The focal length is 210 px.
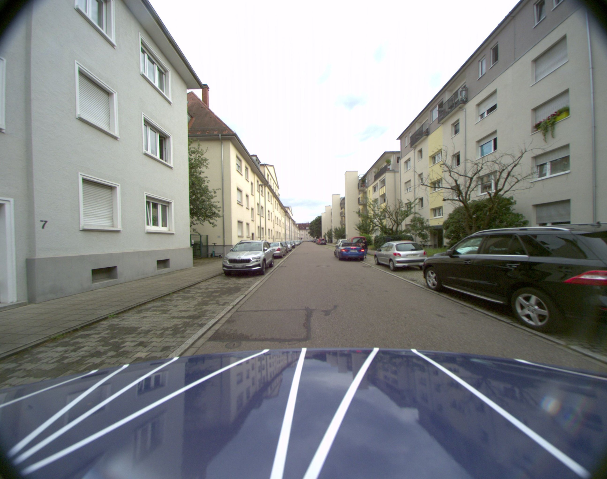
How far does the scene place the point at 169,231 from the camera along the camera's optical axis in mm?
10023

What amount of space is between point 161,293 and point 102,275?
199 centimetres

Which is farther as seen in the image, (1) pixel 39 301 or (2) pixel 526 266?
(1) pixel 39 301

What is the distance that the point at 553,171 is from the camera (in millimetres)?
11667

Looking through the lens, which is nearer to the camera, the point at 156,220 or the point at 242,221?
the point at 156,220

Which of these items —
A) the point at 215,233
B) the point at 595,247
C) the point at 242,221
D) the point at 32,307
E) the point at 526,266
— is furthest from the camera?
the point at 242,221

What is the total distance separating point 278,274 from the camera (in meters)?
10.4

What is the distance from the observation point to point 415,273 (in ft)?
34.7

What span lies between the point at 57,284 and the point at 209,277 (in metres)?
4.74

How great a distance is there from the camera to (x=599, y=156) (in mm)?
9411

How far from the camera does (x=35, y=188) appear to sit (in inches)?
197

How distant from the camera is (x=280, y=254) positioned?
17.7m

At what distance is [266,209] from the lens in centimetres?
3290

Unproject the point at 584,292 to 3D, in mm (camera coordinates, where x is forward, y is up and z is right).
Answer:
(2939, -698, 3858)

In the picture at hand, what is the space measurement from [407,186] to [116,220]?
1151 inches

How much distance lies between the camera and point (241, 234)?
21.1 metres

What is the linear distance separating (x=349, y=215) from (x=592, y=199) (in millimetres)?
37273

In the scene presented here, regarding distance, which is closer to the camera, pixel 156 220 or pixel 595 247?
pixel 595 247

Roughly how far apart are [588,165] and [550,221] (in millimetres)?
2982

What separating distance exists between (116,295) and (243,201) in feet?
52.9

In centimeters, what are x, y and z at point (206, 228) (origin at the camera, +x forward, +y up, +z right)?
(1809, 110, -835)

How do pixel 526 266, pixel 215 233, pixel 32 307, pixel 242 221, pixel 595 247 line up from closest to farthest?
pixel 595 247 < pixel 526 266 < pixel 32 307 < pixel 215 233 < pixel 242 221

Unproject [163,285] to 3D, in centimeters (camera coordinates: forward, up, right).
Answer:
(770, -159, -510)
